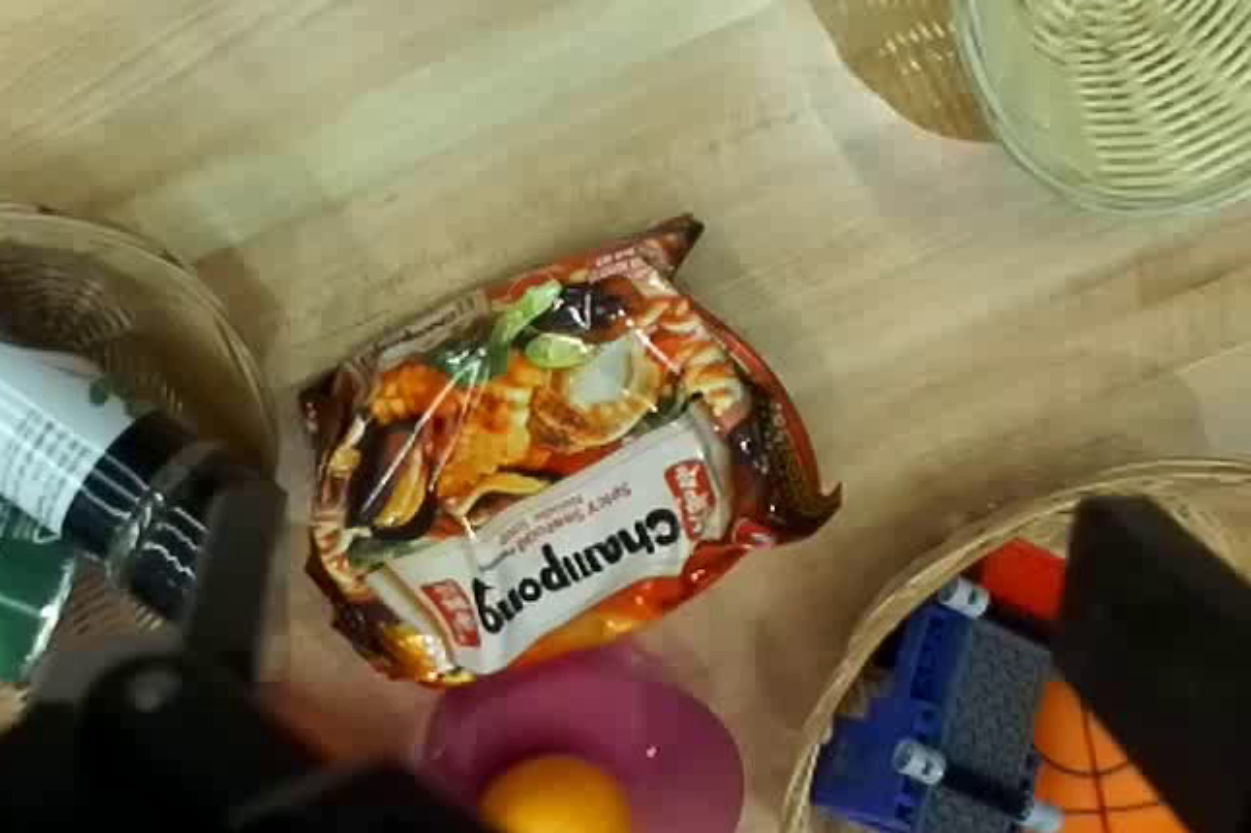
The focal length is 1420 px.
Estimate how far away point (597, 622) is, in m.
0.47
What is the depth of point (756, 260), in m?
0.47
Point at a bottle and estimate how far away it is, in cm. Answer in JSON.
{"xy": [99, 467], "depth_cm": 38.1}
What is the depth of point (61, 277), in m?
0.43
